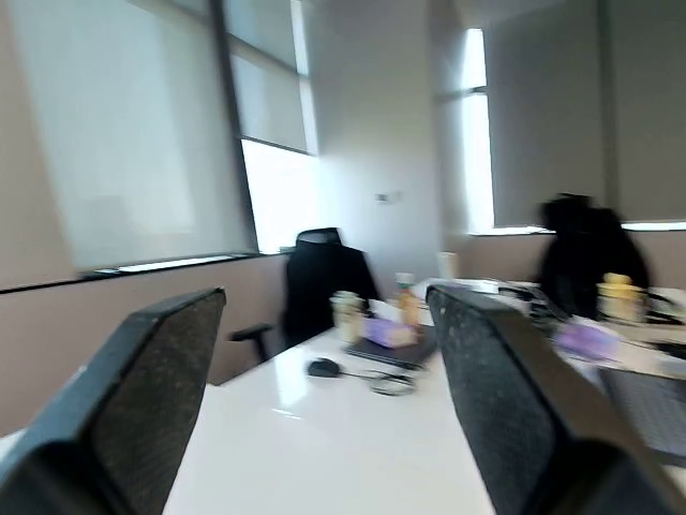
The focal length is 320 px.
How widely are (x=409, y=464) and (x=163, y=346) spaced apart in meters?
0.535

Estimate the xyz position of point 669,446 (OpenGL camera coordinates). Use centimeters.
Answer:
(51.6, -26.3, -48.9)

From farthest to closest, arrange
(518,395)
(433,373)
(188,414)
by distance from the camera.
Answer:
1. (433,373)
2. (188,414)
3. (518,395)

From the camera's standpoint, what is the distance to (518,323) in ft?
0.226

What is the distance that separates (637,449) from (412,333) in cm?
93.6

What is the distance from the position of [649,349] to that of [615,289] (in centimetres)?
18.3

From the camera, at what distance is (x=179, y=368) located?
77 mm

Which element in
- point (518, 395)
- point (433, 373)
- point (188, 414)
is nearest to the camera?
point (518, 395)

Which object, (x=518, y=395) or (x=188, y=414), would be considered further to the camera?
(x=188, y=414)

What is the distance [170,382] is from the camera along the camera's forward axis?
74 mm

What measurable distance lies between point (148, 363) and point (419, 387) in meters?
0.745

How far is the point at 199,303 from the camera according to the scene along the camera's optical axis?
0.087 metres

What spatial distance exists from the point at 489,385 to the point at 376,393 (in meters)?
0.694

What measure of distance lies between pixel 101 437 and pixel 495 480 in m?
0.075

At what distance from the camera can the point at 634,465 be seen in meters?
0.043

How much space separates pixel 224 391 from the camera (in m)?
0.760

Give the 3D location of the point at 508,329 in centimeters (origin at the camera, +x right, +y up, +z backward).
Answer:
(3.6, -1.1, -6.7)

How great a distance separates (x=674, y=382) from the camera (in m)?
0.670

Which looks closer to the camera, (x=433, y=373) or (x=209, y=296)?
(x=209, y=296)

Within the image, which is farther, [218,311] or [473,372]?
[218,311]

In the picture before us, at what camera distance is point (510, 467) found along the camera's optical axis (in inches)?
2.45

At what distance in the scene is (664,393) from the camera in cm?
63.4

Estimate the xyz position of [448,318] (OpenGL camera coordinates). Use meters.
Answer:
(0.031, -0.011, -0.087)
